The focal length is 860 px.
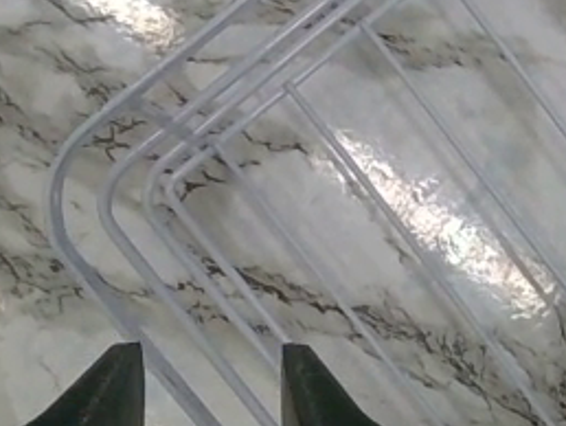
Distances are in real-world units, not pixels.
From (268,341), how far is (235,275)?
2.6 cm

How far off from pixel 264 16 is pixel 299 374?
19.2 centimetres

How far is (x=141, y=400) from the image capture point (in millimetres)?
144

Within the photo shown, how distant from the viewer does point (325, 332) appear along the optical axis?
1.003ft

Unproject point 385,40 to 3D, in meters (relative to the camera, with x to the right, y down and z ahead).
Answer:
(0.034, -0.058, 0.298)

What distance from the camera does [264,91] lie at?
0.978 feet

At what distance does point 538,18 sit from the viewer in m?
0.30

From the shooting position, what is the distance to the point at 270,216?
0.988 feet

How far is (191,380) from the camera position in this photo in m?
0.30

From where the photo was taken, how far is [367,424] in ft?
0.34

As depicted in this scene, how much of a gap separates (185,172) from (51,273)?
0.06 m

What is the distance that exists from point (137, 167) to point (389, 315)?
0.336 feet

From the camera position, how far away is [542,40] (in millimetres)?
300

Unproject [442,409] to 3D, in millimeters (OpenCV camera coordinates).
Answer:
(57, 71, 310)

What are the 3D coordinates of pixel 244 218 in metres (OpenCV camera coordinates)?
(-0.014, 0.002, 0.301)

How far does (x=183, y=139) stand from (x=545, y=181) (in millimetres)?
127

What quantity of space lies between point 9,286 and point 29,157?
4.6 cm

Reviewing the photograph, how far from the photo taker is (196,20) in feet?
0.97
